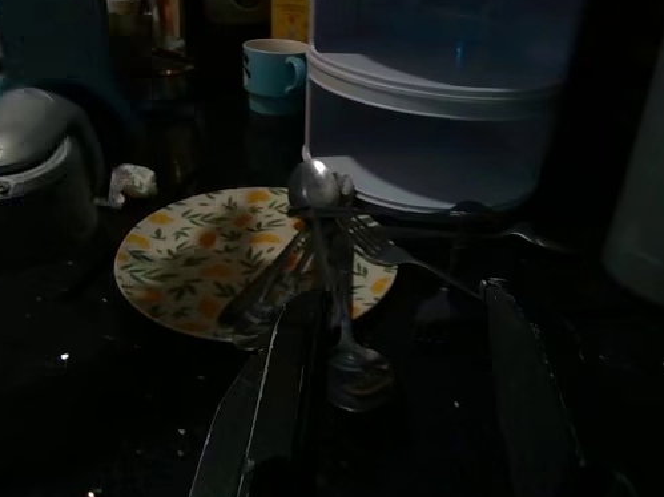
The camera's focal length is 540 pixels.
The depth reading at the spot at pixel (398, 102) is 40 cm.
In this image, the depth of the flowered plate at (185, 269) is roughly 37 cm.
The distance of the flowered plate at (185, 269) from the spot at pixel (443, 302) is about 18 cm.
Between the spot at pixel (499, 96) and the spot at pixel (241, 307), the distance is 24 cm.
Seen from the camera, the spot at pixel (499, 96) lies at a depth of 38 cm.
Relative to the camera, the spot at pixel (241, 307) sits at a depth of 34 cm.
